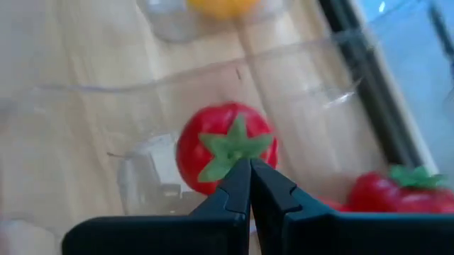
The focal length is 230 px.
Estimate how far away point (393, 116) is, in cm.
20.6
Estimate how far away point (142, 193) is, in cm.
18.8
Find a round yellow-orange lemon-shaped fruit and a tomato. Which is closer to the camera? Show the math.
Round yellow-orange lemon-shaped fruit: pixel (237, 10), depth ≈ 21.5 cm
Tomato: pixel (225, 135), depth ≈ 13.9 cm
Comparison: 13.9 < 21.5
Closer: tomato
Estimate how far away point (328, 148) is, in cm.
20.8
